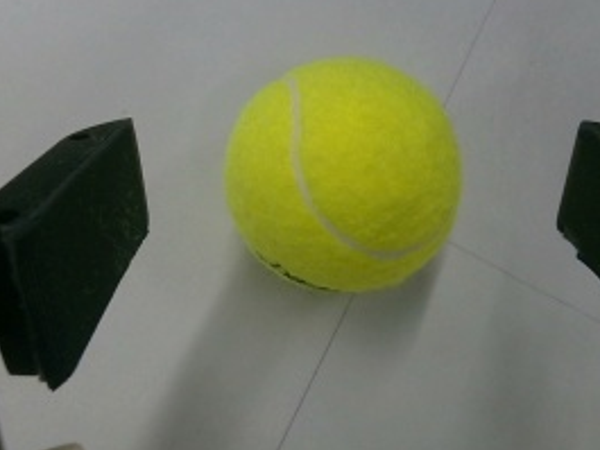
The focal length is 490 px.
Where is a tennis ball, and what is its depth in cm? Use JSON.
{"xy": [343, 166], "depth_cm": 11.0}
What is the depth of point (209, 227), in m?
0.165
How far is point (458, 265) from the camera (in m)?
0.171
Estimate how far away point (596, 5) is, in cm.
24.1
